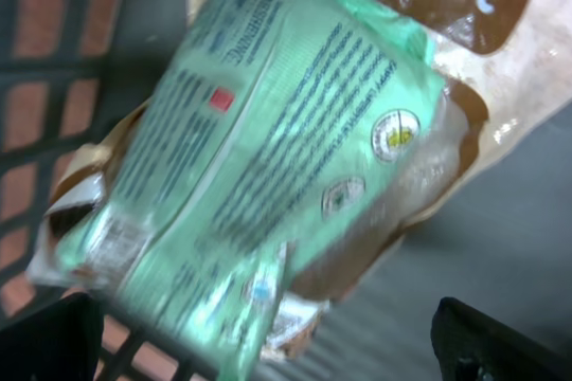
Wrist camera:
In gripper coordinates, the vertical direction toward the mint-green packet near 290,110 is up.
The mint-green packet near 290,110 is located 6 centimeters from the end effector's fingertips.
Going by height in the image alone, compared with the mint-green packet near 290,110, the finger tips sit lower.
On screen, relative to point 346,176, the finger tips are lower.
